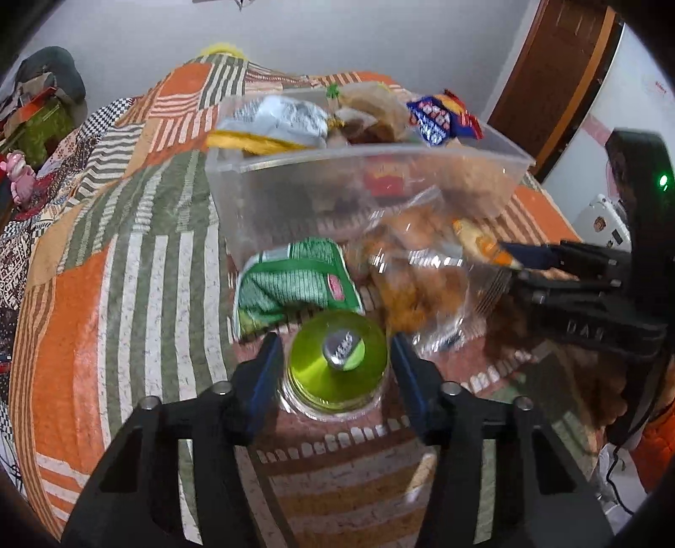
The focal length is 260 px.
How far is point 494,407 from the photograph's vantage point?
2.57 inches

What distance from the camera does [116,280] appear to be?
14.1 centimetres

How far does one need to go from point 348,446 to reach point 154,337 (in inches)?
5.27

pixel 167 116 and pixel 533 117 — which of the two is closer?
pixel 167 116

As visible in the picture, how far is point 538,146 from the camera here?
130.3cm

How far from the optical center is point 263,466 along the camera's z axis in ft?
0.320

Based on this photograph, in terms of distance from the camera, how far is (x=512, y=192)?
19.7 cm

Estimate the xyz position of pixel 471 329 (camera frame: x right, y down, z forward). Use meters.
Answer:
(0.081, 0.035, 0.141)

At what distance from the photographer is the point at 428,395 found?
7.3cm

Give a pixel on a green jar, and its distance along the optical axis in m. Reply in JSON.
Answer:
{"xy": [337, 366], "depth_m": 0.094}

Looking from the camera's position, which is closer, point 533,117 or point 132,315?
point 132,315

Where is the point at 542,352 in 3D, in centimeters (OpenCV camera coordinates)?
(13.9, 5.5, 13.1)

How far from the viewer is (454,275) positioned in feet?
0.388

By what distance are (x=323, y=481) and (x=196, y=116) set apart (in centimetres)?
57.5

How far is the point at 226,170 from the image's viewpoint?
4.15 inches

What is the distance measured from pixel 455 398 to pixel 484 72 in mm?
2363

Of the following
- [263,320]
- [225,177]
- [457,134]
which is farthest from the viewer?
[457,134]

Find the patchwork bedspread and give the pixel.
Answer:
(105, 274)

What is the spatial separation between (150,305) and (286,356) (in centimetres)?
10.7
